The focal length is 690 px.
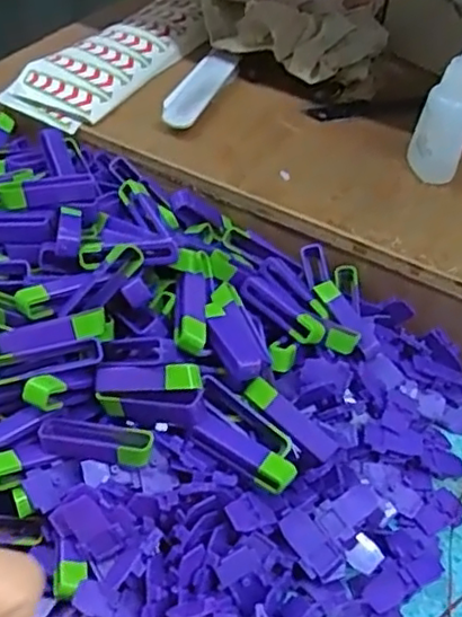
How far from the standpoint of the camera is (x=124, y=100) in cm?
43.1

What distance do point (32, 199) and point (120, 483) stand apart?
0.499ft

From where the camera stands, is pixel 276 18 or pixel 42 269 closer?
pixel 42 269

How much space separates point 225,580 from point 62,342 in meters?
0.115

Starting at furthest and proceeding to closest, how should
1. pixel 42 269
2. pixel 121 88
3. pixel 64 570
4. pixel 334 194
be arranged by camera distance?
pixel 121 88 > pixel 334 194 > pixel 42 269 > pixel 64 570

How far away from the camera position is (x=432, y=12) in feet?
1.570

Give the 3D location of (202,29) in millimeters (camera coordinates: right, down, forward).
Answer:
(-20, -194, 492)

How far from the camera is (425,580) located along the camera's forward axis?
0.930 ft

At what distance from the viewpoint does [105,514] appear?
0.257 m

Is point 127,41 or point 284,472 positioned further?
point 127,41

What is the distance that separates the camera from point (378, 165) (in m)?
0.402

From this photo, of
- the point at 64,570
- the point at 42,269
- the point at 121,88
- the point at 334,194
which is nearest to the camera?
the point at 64,570

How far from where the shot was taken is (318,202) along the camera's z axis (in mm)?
376

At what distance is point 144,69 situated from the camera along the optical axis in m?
0.453

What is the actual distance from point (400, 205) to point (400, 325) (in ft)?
0.214

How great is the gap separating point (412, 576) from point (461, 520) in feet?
0.141

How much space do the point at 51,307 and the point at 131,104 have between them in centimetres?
18.3

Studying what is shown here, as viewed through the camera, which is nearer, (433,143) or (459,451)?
(459,451)

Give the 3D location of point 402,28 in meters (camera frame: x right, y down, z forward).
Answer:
(0.119, -0.194, 0.487)

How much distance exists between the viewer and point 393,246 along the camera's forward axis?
35.5 centimetres

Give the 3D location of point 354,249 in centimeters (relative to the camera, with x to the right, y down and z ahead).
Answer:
(6.5, -3.0, 36.1)

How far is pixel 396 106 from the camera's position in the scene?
1.505 ft

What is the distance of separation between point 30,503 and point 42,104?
0.251m
